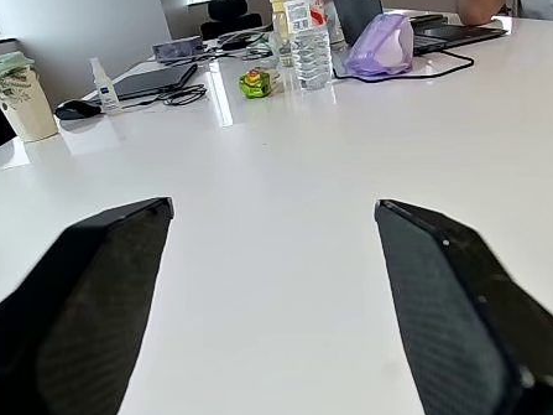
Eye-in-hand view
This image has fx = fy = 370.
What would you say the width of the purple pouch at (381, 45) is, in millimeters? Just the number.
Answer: 110
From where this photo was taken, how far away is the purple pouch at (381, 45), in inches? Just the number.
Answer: 24.6
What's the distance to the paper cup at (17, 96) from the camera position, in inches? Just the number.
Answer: 26.4
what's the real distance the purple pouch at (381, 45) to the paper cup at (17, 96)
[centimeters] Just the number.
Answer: 64.5
